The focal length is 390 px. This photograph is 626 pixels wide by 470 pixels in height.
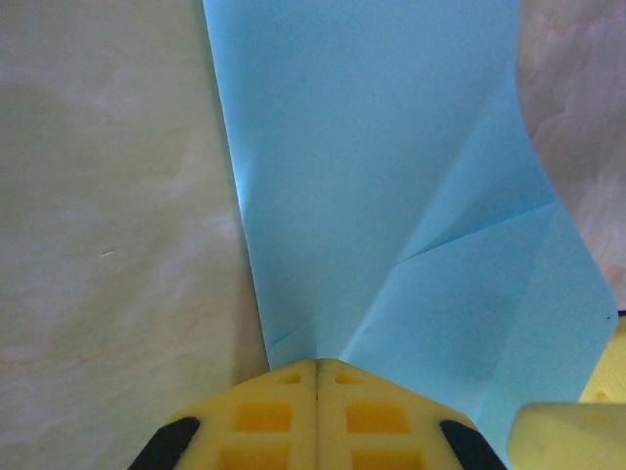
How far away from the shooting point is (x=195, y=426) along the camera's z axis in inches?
2.43

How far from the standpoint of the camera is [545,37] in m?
0.125

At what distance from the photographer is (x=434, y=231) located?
4.41 inches

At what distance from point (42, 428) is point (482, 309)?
0.132 metres

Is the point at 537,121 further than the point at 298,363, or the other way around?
the point at 537,121

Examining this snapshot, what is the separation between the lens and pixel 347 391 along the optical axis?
0.074 m

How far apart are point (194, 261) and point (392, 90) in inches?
2.34

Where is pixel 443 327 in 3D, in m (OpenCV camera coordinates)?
(0.043, 0.030, 0.126)

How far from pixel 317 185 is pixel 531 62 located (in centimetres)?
9.2

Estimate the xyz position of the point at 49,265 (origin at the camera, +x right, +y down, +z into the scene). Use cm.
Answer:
(-3.9, 0.5, 5.7)

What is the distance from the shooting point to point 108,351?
0.211 ft

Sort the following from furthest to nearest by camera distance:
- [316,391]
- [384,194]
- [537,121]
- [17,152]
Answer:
[537,121] → [384,194] → [316,391] → [17,152]

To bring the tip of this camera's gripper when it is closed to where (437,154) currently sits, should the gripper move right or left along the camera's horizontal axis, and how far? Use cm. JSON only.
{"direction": "right", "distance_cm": 3.3}

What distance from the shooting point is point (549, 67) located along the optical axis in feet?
0.428

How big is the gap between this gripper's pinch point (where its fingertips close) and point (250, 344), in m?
0.021

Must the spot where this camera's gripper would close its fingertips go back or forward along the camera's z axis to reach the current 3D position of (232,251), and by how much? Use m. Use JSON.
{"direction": "back", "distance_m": 0.021}

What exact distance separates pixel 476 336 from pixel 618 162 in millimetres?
130

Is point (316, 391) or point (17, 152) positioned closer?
point (17, 152)

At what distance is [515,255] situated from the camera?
5.77 inches

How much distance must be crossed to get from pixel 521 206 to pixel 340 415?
0.112m

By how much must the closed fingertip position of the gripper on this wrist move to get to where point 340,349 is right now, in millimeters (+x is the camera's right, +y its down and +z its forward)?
(6, 0, 4)

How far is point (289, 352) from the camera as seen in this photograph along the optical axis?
88 mm

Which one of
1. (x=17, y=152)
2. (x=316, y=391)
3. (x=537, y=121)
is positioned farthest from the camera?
(x=537, y=121)

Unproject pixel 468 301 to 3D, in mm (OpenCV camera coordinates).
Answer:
(53, 23, 131)

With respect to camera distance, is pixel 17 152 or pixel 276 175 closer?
pixel 17 152

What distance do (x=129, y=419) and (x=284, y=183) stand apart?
0.053 metres

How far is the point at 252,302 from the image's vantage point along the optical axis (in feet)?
0.261
